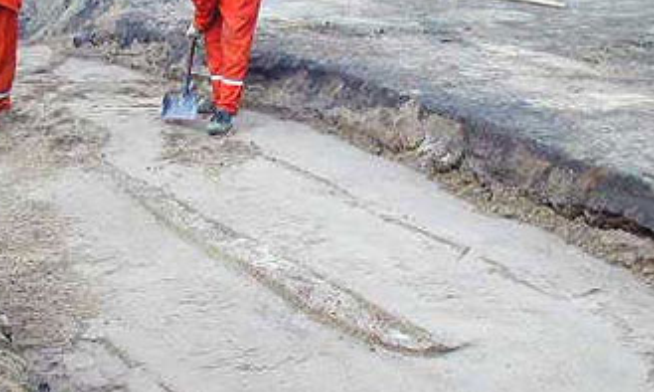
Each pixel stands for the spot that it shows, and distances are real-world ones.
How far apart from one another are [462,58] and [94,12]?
4.11m

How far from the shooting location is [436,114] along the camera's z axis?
6.57 metres

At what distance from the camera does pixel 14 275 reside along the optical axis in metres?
5.15

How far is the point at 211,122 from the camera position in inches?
283

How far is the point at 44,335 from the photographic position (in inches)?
180

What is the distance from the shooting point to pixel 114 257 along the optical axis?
5.34 metres

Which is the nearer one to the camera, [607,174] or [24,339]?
[24,339]

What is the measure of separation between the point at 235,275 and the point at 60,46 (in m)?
5.71

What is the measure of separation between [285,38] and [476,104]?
2268mm

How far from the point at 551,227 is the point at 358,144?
168cm

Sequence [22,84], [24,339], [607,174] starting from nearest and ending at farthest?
[24,339] < [607,174] < [22,84]

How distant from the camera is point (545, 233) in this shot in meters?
5.56

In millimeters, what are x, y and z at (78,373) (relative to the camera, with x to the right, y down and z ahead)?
(-902, 642, 4292)

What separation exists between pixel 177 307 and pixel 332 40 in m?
3.91

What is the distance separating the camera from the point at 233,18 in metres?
6.96

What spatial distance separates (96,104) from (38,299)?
3.26m

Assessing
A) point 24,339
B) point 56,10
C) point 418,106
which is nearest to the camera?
point 24,339

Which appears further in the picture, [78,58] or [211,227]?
[78,58]

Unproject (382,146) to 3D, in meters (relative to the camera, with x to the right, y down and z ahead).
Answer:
(0.32, -0.29, 6.84)

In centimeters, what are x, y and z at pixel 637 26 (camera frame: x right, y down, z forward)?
(232, -126, 896)

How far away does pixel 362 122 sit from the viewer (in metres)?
7.06

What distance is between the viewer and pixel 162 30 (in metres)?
9.29

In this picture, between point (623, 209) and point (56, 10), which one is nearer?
point (623, 209)
